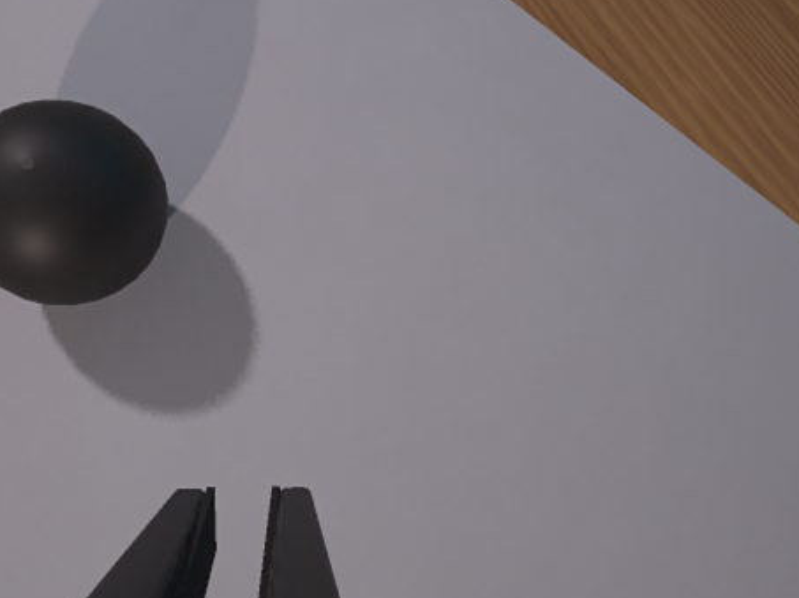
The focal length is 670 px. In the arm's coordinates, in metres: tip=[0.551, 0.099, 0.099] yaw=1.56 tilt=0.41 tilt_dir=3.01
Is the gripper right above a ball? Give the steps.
Ball: at (57, 201)
Where the gripper would land: (262, 471)
Offset right in the image ≈ -0.058 m
Offset up in the image ≈ 0.077 m
Image right, in the arm's axes = (cos(yaw), sin(yaw)) = (cos(1.56), sin(1.56)) = (0.011, 1.000)
Image up, in the arm's axes = (-sin(yaw), cos(yaw)) = (-1.000, 0.011)
Move = offset right * image right + offset up * image up = -0.058 * (0.011, 1.000) + 0.077 * (-1.000, 0.011) = (-0.078, -0.057) m
Goal = tip + move = (0.551, 0.099) + (-0.078, -0.057) = (0.473, 0.042) m
Distance to move = sqrt((-0.078)^2 + (-0.057)^2) = 0.097 m
Lined up (within 0.02 m)? 0.097 >= 0.02, so no
